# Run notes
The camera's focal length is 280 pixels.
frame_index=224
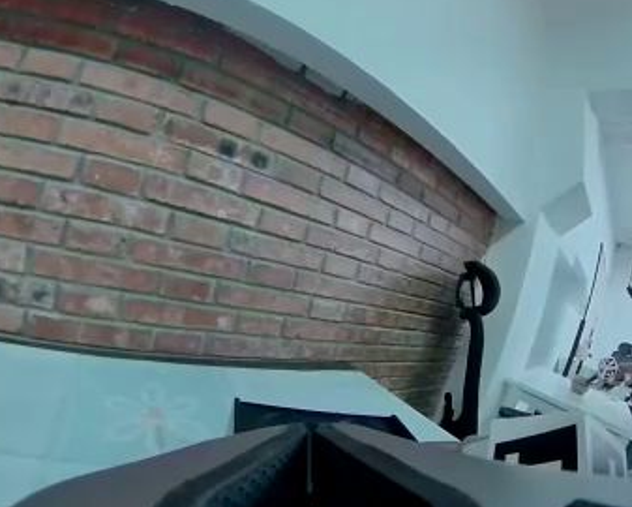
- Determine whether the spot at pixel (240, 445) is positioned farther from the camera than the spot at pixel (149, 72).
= no
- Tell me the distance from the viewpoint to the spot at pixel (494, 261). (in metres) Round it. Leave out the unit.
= 1.11
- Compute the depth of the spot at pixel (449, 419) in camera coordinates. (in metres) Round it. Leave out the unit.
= 0.81
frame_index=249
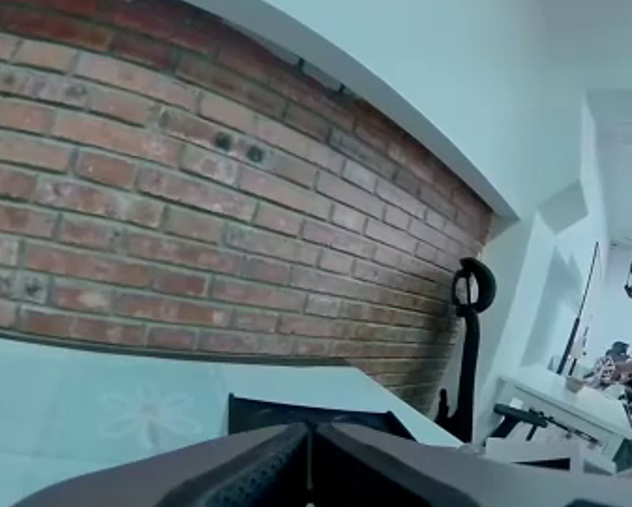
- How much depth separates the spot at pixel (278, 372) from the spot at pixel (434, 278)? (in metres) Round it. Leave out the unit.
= 0.40
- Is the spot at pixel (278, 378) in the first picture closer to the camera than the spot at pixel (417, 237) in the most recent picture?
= yes
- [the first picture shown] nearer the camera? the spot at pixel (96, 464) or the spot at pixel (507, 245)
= spot at pixel (96, 464)
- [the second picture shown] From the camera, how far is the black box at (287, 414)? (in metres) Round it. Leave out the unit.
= 0.31
